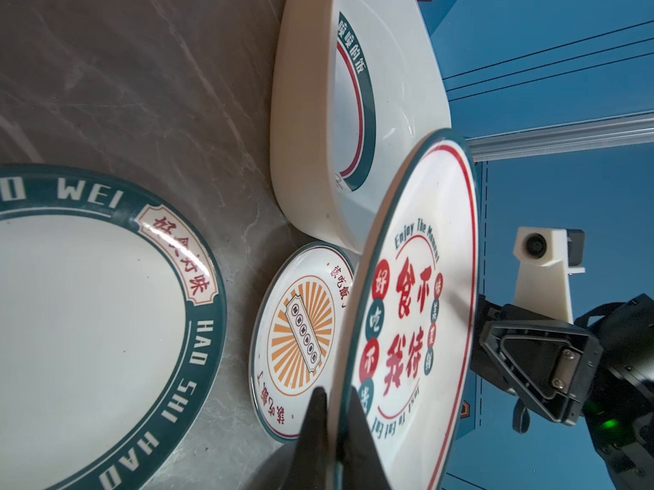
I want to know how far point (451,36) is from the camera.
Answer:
0.419 meters
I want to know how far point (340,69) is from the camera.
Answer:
0.369 meters
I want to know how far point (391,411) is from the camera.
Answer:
0.146 meters
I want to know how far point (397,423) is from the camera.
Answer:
0.155 meters
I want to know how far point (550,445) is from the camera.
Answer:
0.595 meters
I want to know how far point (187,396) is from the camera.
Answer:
0.206 meters
